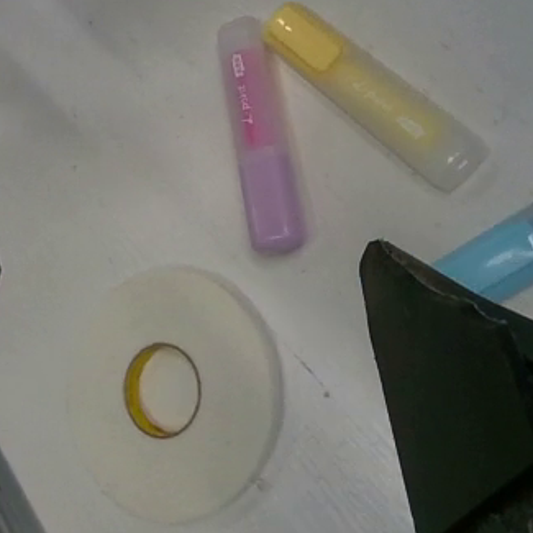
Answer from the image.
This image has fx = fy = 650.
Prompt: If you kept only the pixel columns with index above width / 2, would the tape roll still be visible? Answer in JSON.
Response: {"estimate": "no"}

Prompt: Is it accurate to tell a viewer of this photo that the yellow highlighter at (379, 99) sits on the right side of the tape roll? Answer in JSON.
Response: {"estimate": "yes"}

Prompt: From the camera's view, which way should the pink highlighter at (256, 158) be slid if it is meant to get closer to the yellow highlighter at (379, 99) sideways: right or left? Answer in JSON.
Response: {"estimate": "right"}

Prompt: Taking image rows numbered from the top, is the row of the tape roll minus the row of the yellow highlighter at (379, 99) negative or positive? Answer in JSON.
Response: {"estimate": "positive"}

